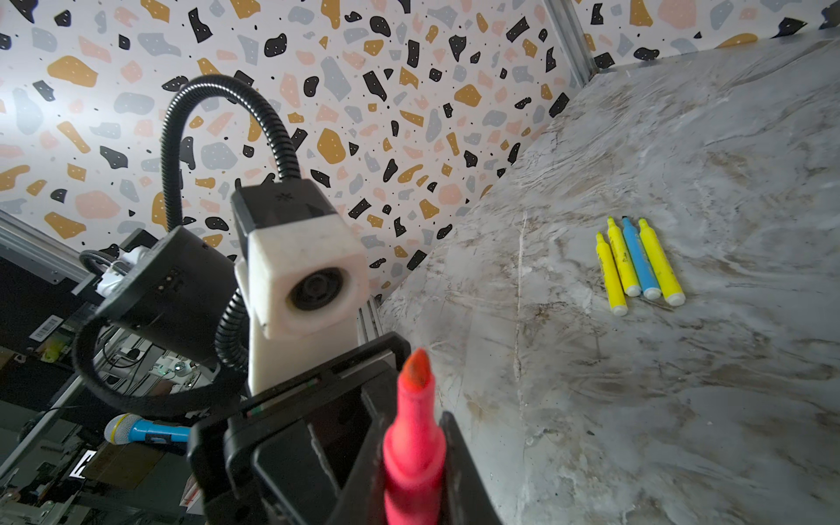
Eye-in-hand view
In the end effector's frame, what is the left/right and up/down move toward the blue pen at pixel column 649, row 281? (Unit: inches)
Right: 10.1 in, then down: 2.9 in

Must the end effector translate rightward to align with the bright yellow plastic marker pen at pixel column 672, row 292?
Yes

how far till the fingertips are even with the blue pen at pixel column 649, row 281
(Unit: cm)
Around 20.9 cm

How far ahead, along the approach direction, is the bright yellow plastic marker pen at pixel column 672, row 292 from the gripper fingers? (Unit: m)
Around 0.187 m

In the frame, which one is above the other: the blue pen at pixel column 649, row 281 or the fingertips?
The blue pen at pixel column 649, row 281

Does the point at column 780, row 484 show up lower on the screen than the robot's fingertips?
Yes

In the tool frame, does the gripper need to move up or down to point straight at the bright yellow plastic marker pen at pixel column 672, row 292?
Down

